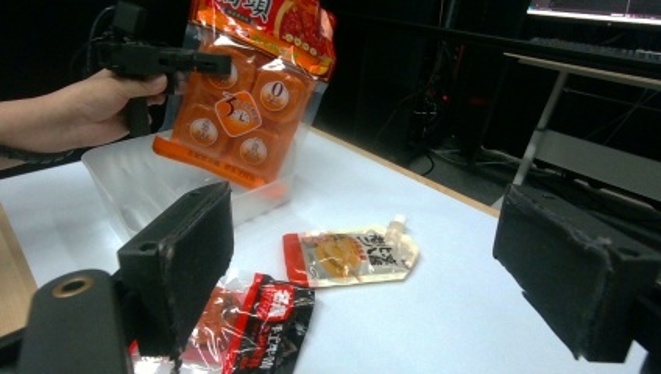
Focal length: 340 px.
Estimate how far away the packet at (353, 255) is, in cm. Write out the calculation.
True span ≈ 16.0 cm
Edge pixels: (287, 266), (415, 245)
Span in the image = √((415 − 287)² + (266 − 245)²) = 130 px
Depth = focal length × true span / span in the image = 340 × 16.0 / 130 = 41.8 cm
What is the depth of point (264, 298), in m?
0.333
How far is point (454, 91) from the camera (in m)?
2.107
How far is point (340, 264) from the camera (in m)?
0.377
